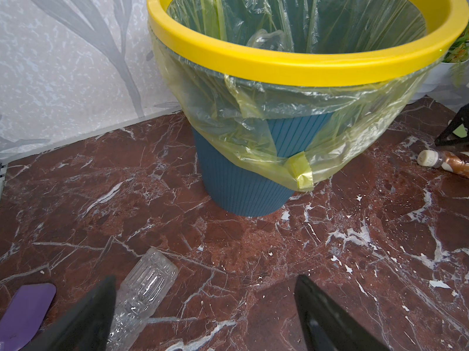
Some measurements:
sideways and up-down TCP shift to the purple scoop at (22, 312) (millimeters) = left by 276, down by 221
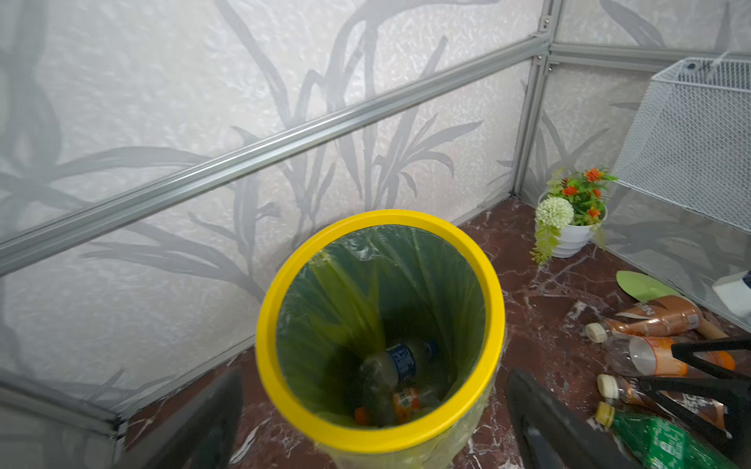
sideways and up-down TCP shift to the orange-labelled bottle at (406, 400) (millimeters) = right by 56, down by 357
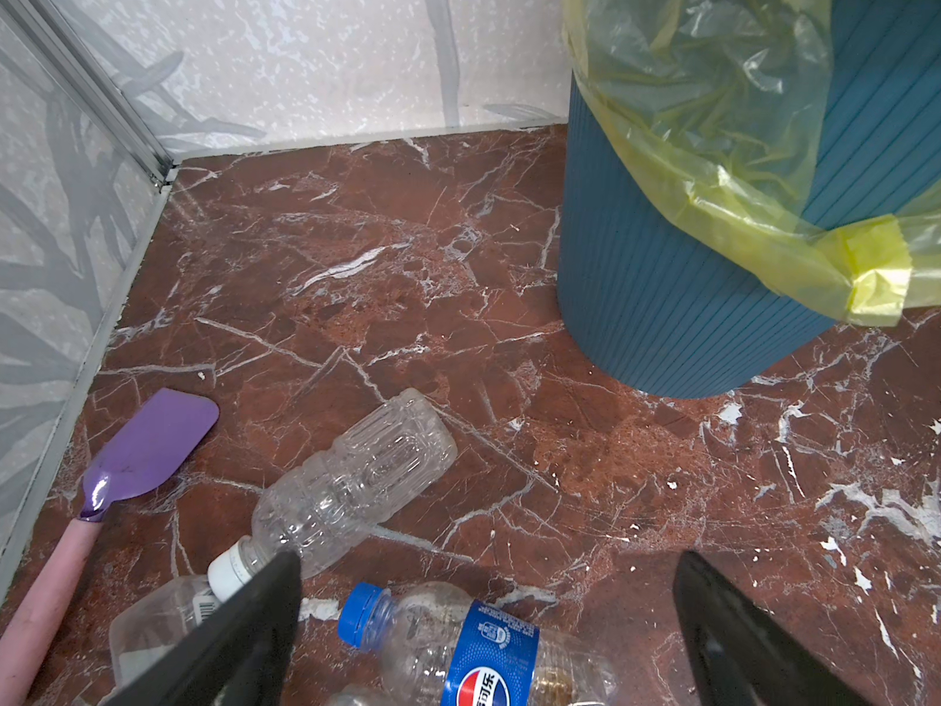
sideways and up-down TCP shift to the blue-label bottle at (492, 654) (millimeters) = right by 3, down by 137
